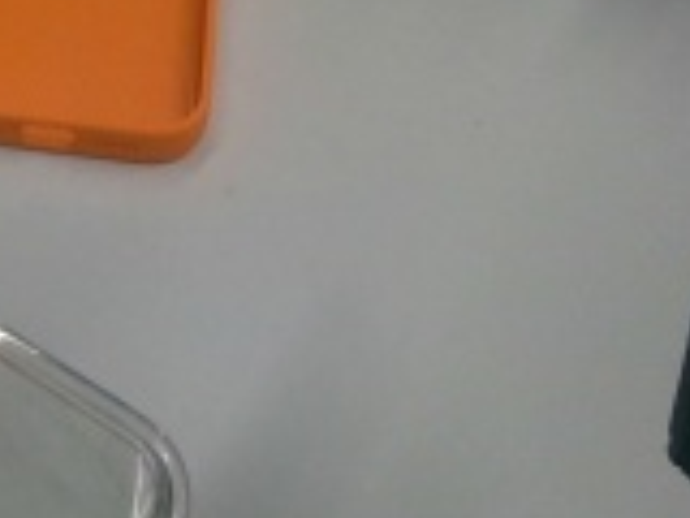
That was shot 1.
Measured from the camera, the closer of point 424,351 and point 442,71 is point 424,351.
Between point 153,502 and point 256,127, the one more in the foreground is point 153,502.
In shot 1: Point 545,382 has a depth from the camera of 22 cm.
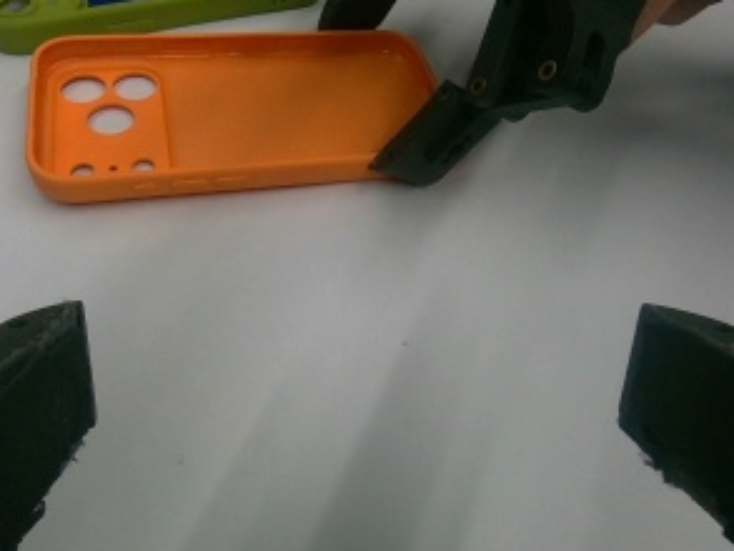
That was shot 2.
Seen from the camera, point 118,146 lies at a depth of 19 cm.
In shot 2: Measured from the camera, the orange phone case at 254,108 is 21 cm away.
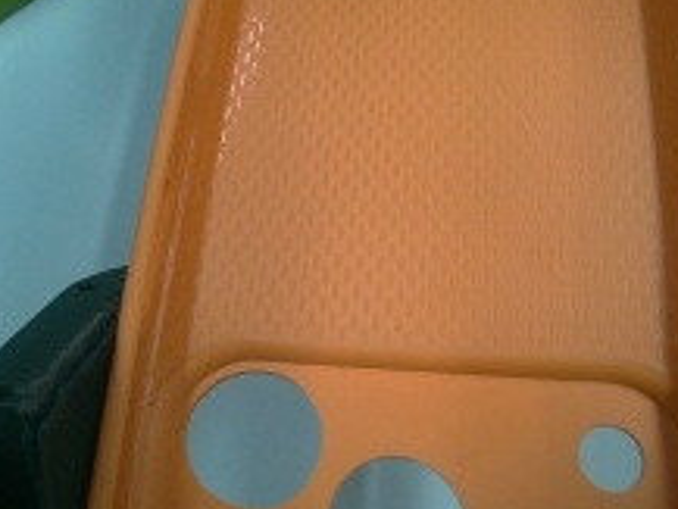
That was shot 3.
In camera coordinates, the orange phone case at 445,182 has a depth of 9 cm.
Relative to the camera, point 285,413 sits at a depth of 18 cm.
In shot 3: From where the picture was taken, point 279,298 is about 9 cm away.
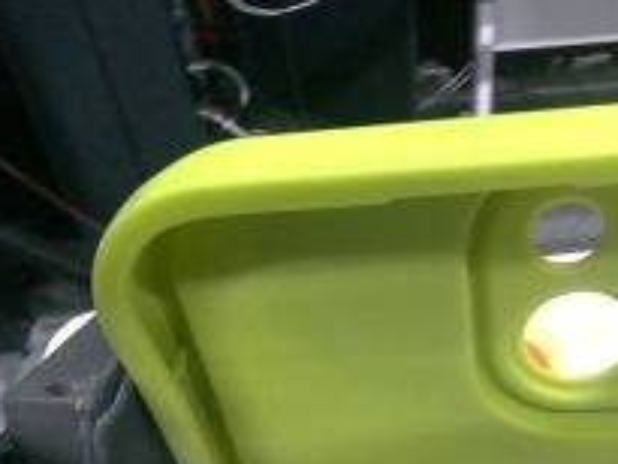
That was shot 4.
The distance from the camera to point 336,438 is 8 cm.
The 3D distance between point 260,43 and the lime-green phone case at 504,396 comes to 133 cm.
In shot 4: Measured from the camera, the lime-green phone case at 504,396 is 8 cm away.
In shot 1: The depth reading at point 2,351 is 18 cm.
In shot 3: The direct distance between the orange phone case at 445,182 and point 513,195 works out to 1 cm.
